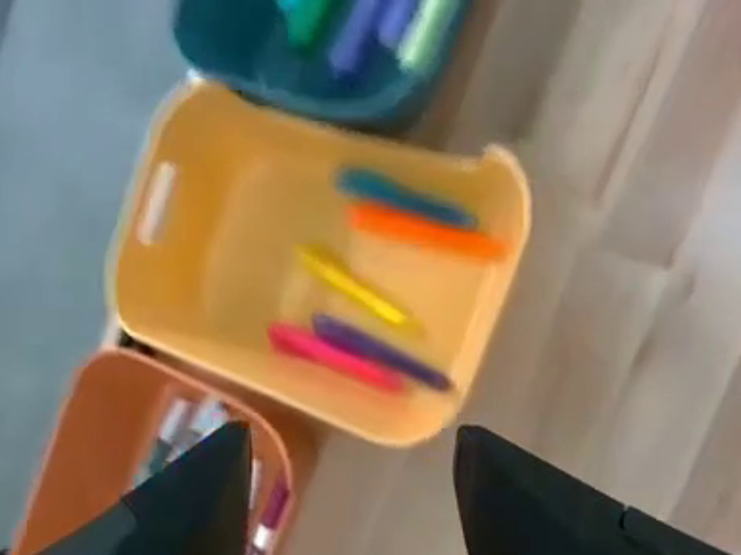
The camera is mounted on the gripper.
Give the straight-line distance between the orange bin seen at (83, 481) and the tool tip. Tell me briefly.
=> 32.3 cm away.
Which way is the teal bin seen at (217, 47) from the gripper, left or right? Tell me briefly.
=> Left, that's it.
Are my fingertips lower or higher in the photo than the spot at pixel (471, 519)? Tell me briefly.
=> The fingertips are higher in the photo.
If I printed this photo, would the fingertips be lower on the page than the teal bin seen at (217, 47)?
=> Yes.
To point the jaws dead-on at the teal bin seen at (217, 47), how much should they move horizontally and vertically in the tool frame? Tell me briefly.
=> It's 6.4 cm to the left and 9.9 cm up.
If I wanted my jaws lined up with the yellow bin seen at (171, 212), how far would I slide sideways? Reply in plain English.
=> Roughly 9.1 cm to the left for the yellow bin seen at (171, 212).
